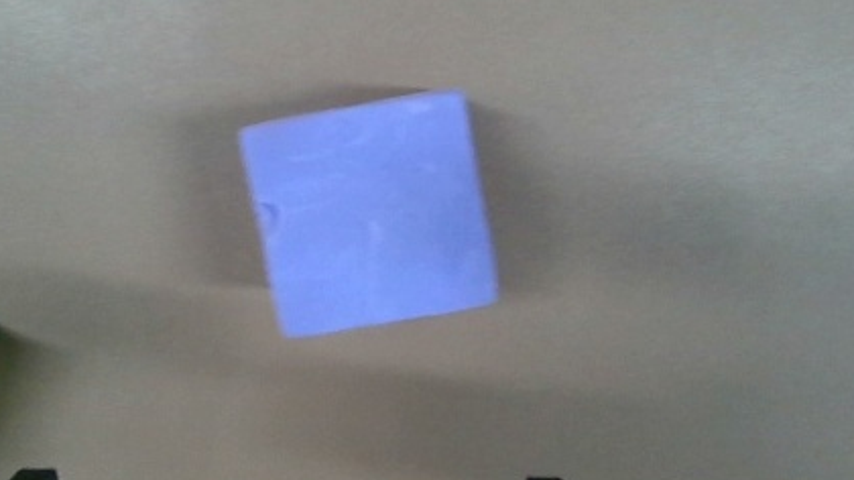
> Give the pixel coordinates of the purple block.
(371, 214)
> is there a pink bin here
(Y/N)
N
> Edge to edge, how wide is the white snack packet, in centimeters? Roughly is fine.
I don't see the white snack packet anywhere in the frame.
